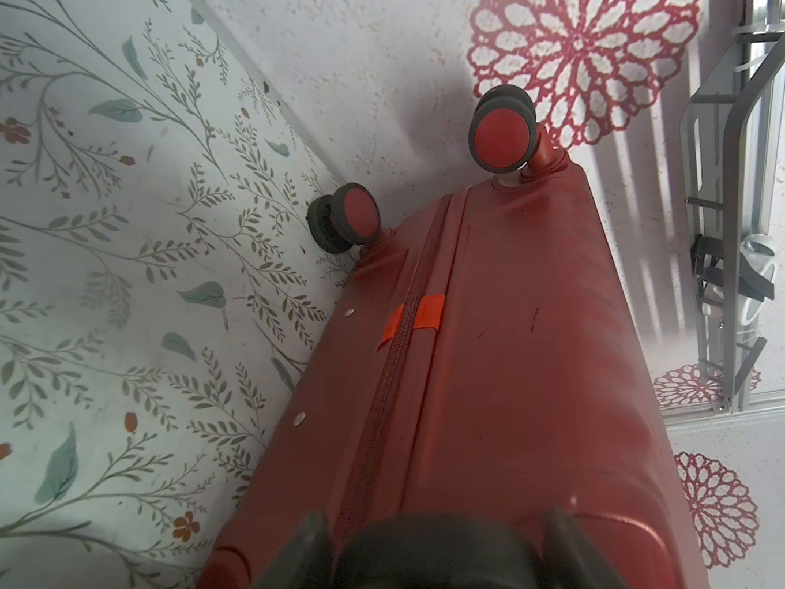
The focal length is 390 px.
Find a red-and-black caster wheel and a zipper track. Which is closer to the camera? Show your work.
Red-and-black caster wheel: pixel (501, 129), depth ≈ 31.4 cm
Zipper track: pixel (367, 458), depth ≈ 19.2 cm
Comparison: 19.2 < 31.4
Closer: zipper track
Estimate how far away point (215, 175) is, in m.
0.294
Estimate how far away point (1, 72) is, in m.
0.194
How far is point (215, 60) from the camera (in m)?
0.323
